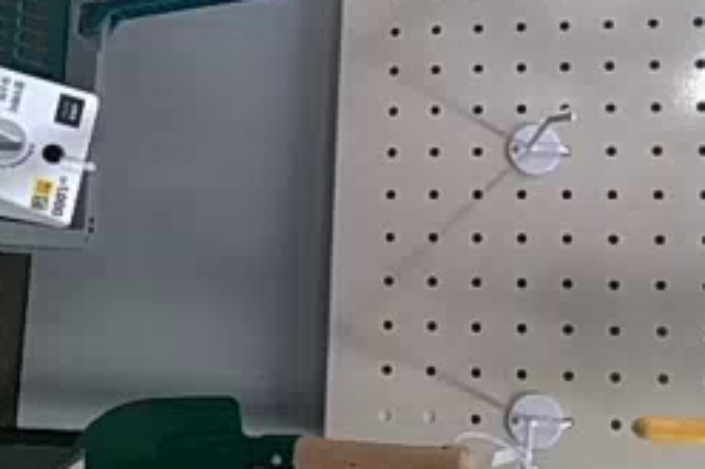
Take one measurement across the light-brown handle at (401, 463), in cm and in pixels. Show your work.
True size ≈ 8.7 cm
Endpoints: (296, 457), (469, 468)
Size in the image = √((469 - 296)² + (468 - 457)²) = 173 px
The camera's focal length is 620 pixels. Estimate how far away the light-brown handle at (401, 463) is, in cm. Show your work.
Distance from the camera = focal length × true size / size in the image = 620 × 8.7 / 173 = 31.2 cm
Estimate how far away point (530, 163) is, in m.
0.406
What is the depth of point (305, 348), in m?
0.451
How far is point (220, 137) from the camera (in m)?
0.479
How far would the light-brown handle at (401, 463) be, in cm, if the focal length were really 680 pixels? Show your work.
Distance from the camera = focal length × true size / size in the image = 680 × 8.7 / 173 = 34.2 cm
